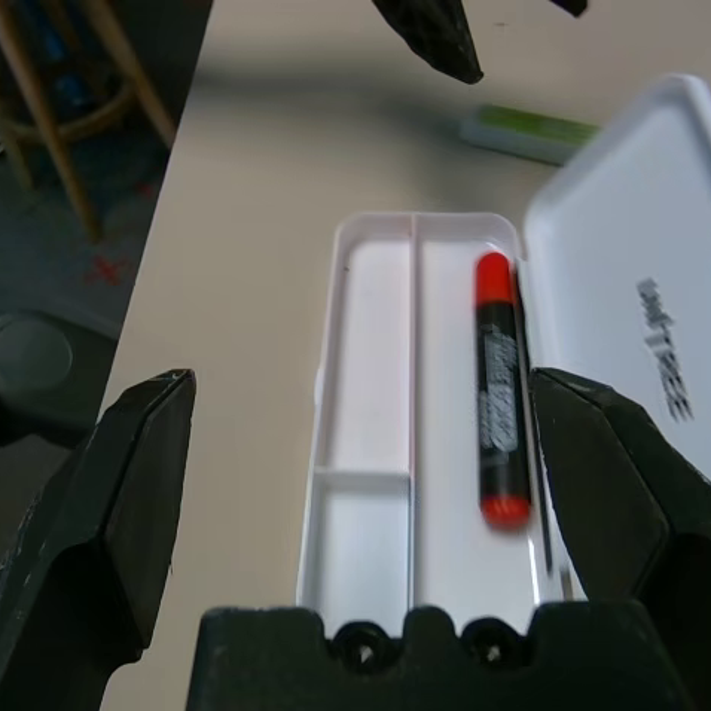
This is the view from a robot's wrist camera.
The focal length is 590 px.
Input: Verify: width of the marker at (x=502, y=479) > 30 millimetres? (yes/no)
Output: No.
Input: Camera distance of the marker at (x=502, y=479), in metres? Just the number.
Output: 0.205
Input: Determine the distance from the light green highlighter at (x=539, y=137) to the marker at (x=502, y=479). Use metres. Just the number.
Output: 0.193
